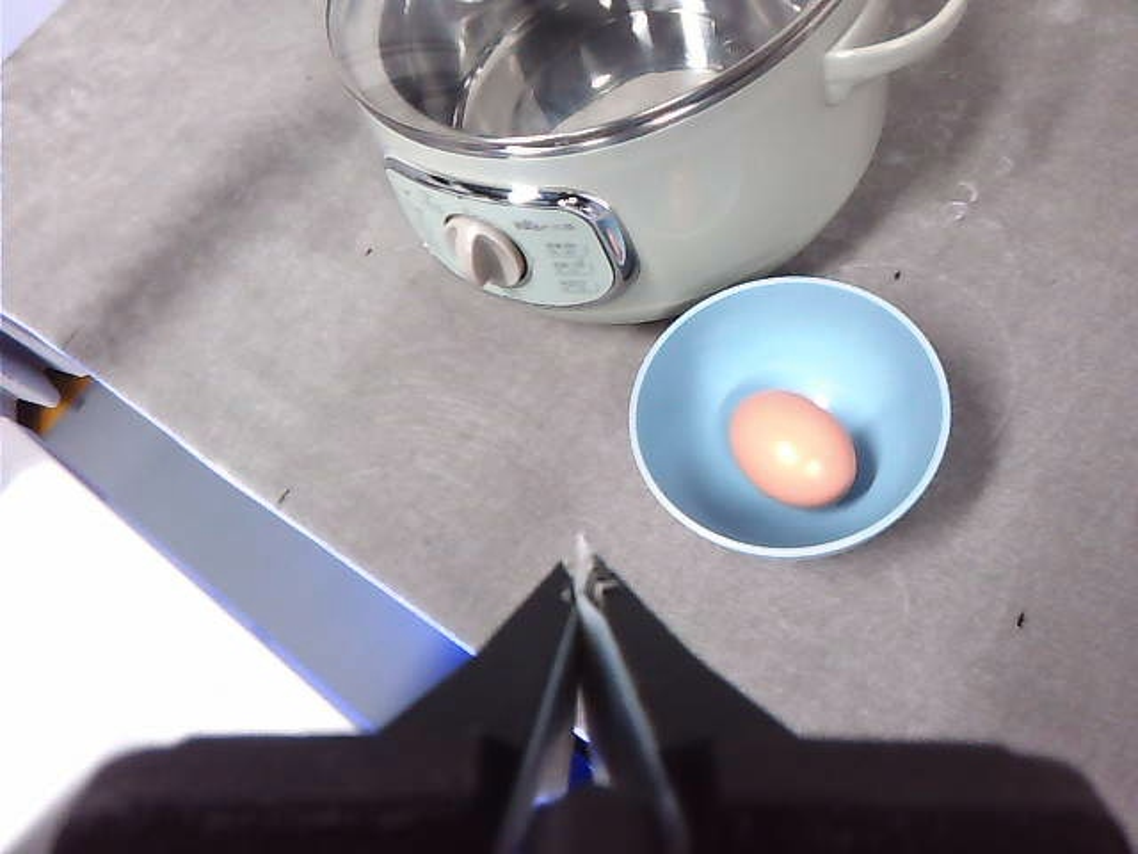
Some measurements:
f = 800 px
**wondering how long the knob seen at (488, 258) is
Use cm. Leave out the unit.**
3.9

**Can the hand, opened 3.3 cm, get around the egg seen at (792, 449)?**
Nope.

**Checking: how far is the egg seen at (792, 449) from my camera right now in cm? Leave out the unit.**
32.1

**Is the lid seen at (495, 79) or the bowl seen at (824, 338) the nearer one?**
bowl

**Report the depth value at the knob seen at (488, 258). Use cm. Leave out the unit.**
34.7

